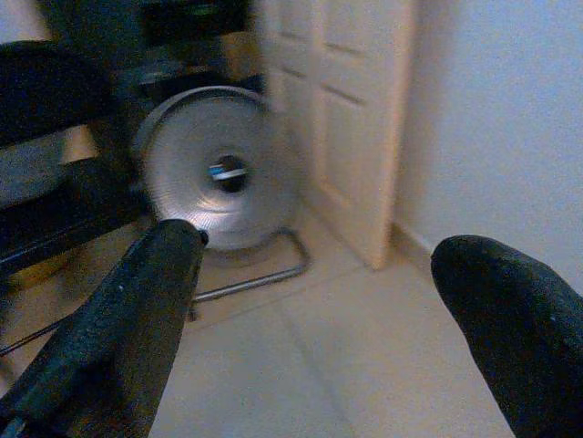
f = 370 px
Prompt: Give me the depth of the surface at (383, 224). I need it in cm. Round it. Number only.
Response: 99

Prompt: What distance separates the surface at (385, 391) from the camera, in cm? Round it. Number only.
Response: 81

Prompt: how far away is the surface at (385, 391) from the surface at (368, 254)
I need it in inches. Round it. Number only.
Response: 15

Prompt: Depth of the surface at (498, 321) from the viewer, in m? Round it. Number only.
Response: 0.08

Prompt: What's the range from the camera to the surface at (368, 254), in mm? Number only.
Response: 1083

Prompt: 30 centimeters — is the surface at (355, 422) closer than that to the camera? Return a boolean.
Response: False

